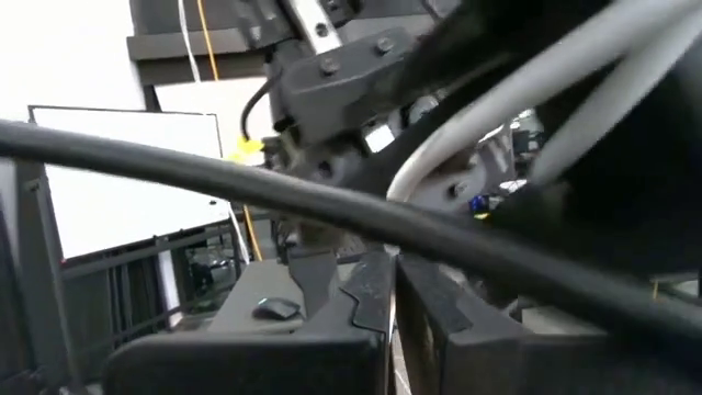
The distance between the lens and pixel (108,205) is 2.28 m.
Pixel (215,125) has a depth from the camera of 3.11 m.
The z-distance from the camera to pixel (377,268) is 0.09 m.
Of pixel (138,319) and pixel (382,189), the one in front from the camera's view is pixel (382,189).
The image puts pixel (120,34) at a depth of 2.99 m.
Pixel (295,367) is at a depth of 0.03 m.
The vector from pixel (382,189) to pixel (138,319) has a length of 2.98 m.
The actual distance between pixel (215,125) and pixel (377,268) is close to 3.34 m.
